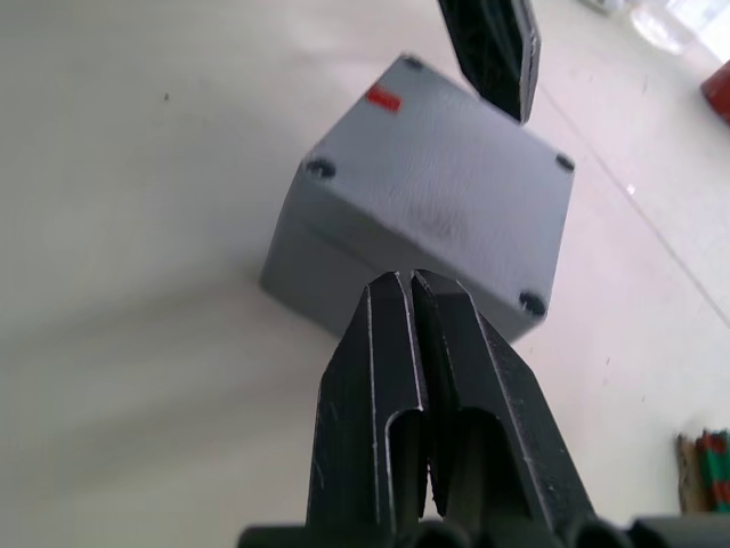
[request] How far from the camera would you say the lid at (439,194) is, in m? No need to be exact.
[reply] The lid at (439,194) sits about 0.12 m away.
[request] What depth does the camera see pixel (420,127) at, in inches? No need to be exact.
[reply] 5 in from the camera.
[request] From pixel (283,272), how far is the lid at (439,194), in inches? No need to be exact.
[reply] 2 in
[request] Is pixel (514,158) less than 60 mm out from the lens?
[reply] No
